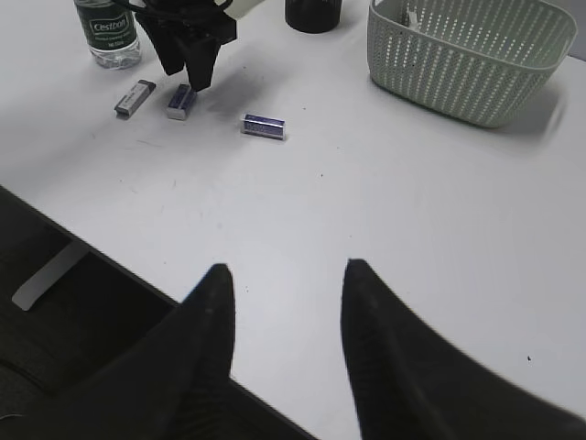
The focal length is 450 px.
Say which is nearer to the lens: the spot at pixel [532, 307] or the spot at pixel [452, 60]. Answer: spot at pixel [532, 307]
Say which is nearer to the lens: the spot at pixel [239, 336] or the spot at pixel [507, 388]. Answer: spot at pixel [507, 388]
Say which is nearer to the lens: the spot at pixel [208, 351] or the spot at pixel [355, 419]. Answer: spot at pixel [208, 351]
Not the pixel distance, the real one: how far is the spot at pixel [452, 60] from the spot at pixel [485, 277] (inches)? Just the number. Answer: 8.5
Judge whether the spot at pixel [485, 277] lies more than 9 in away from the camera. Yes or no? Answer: yes
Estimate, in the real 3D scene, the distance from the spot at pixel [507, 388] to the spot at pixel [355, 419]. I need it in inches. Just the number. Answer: 10.6
